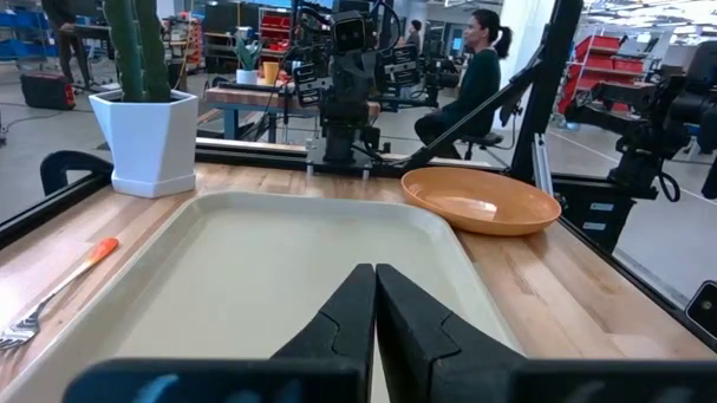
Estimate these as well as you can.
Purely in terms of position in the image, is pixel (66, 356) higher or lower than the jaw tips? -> Lower
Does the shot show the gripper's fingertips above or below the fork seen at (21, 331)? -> Above
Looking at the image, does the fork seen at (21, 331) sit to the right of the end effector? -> No
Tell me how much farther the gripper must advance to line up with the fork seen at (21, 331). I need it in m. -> 0.163
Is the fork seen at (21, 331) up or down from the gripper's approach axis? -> down
